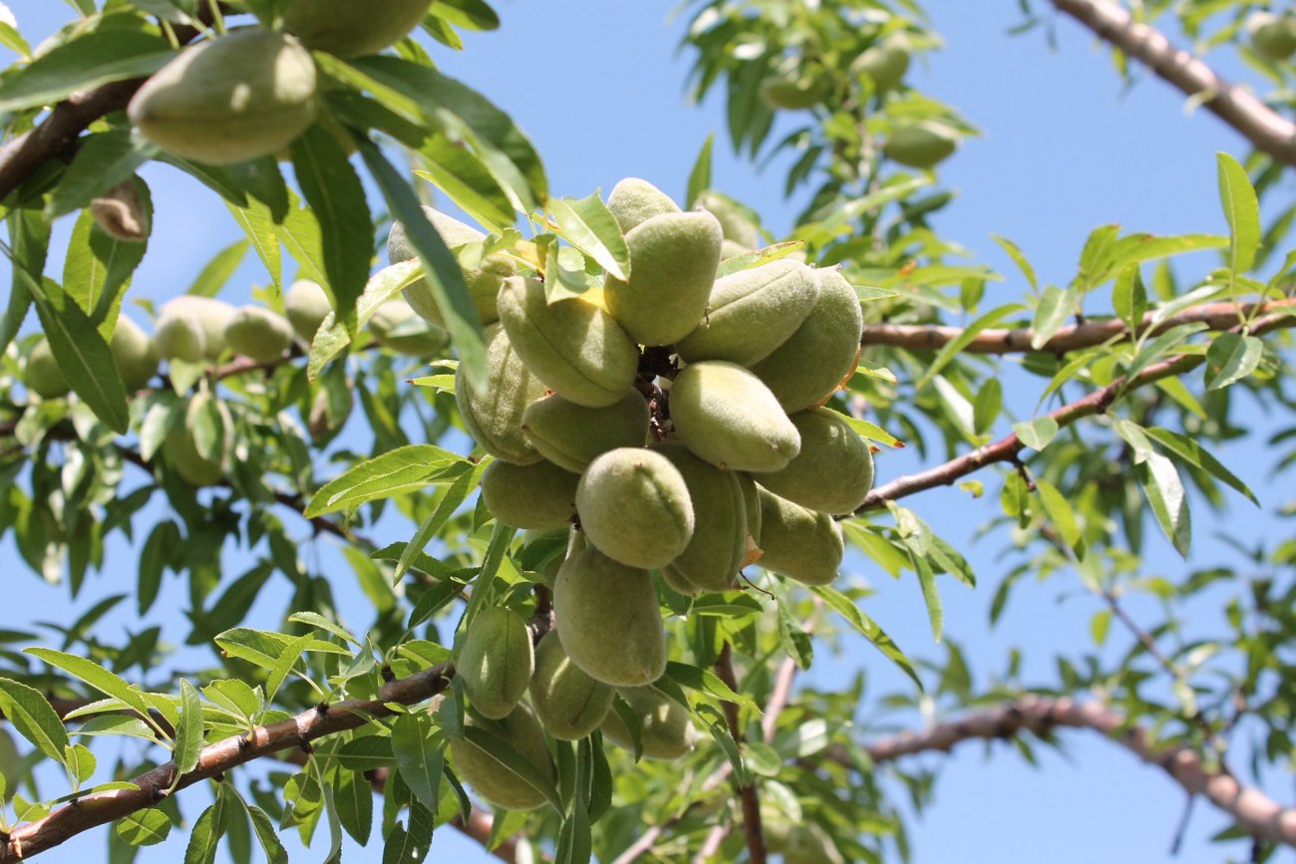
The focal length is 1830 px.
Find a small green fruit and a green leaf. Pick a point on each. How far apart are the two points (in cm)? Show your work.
Small green fruit: pixel (229, 98), depth: about 36.3 cm
Green leaf: pixel (433, 260), depth: about 37.7 cm
Gap across the image: about 5.0 cm
Depth gap = 37.7 - 36.3 = 1.4 cm
Total distance = sqrt(gap across the image^2 + depth gap^2) = sqrt(5.0^2 + 1.4^2) = 5.2 cm
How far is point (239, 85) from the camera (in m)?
0.365
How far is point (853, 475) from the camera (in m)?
0.460
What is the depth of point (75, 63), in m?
0.383
